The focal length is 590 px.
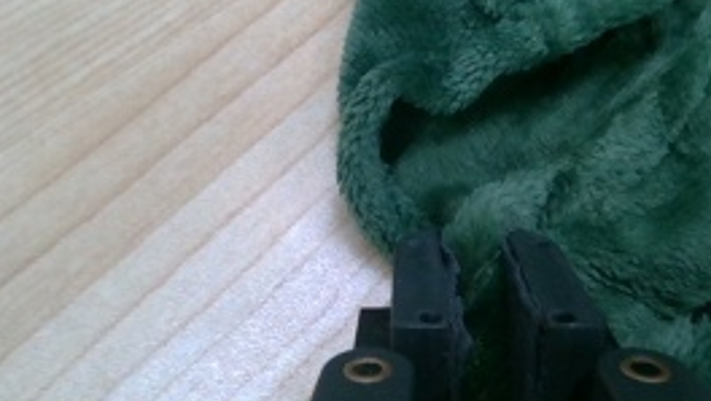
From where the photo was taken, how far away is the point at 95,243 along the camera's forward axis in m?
0.115

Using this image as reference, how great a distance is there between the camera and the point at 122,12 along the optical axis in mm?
135

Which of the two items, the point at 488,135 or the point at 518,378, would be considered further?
the point at 488,135

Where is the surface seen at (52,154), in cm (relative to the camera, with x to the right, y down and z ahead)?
(-5.9, -0.9, 12.2)

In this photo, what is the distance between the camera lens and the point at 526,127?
0.347ft

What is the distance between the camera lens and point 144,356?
10.8 cm

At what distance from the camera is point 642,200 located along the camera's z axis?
0.095 metres

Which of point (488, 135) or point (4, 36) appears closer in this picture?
point (488, 135)

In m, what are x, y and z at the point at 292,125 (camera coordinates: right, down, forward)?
(-0.013, -0.016, 0.127)

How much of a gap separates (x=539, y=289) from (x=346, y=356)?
2.7cm

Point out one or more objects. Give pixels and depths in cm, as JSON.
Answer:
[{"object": "green fleece garment", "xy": [701, 192], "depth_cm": 9.3}]

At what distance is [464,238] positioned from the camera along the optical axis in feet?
0.305

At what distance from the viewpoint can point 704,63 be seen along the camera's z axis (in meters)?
0.099

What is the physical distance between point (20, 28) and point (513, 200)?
0.109 m

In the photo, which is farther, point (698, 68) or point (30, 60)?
point (30, 60)

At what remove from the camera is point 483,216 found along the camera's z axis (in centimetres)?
9.2

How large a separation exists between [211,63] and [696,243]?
10.2 centimetres

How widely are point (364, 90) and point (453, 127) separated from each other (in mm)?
18
